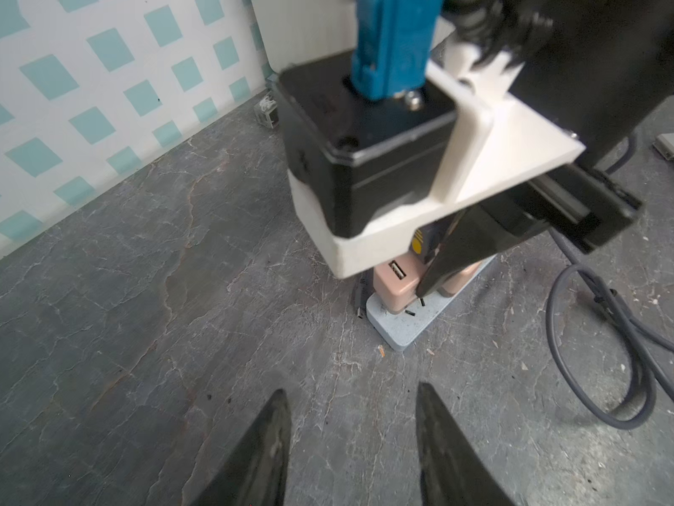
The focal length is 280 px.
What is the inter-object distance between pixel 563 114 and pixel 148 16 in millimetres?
399

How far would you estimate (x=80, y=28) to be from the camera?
275 mm

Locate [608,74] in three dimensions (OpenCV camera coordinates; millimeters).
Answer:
(91, -56, 89)

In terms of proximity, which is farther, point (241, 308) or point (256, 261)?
point (256, 261)

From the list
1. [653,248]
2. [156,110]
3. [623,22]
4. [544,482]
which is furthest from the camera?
[156,110]

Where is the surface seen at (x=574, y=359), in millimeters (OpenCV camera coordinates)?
(188, 79, 216)

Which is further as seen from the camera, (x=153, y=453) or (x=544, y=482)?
(x=153, y=453)

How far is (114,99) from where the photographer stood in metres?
0.323

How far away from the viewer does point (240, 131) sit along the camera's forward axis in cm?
36.0

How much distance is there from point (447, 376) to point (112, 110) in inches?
16.90

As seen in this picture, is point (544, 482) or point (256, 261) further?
point (256, 261)

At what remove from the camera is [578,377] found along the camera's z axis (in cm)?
21.0

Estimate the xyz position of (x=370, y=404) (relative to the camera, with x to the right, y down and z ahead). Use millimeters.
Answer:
(26, 105, 213)

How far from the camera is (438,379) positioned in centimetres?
21.7

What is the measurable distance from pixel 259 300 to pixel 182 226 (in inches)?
4.64

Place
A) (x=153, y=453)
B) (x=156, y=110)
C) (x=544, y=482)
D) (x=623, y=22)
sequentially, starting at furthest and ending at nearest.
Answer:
(x=156, y=110) → (x=153, y=453) → (x=544, y=482) → (x=623, y=22)

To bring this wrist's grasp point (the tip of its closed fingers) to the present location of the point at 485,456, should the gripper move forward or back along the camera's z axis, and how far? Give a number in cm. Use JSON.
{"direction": "forward", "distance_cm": 9.7}

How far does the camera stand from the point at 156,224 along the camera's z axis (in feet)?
0.985

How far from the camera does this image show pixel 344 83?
60 millimetres

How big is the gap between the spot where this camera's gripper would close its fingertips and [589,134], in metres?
0.126

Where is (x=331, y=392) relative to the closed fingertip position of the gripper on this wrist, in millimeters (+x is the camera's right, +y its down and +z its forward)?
(-8, 51, 122)

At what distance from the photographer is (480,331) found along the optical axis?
0.231 metres

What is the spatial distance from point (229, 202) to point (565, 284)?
1.099ft

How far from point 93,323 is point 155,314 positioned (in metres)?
0.052

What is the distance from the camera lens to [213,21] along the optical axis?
1.147ft

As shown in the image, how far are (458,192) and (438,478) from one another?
0.069m

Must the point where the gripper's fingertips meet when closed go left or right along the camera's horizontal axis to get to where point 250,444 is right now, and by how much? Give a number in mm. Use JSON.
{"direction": "left", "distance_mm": 26}
